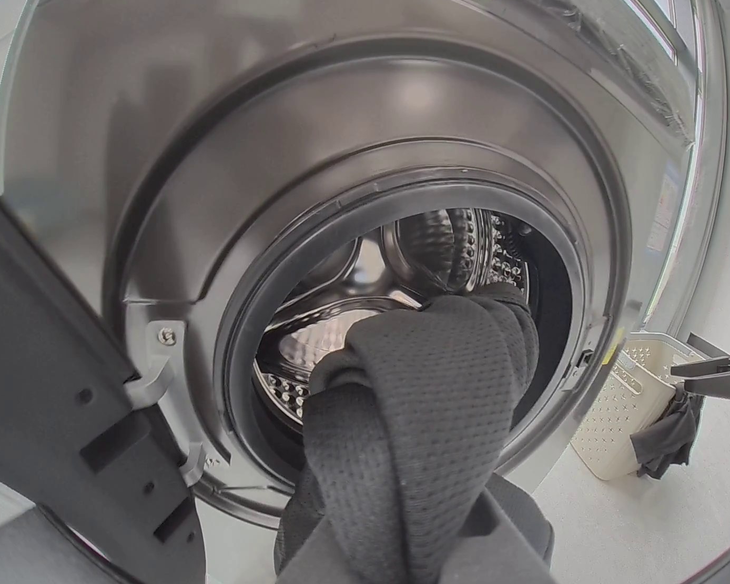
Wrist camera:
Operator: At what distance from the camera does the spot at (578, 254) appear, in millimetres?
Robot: 181 millimetres
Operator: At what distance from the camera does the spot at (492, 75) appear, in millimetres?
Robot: 115 millimetres
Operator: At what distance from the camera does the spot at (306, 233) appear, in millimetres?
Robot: 133 millimetres
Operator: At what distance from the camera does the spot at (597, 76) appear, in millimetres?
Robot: 113 millimetres
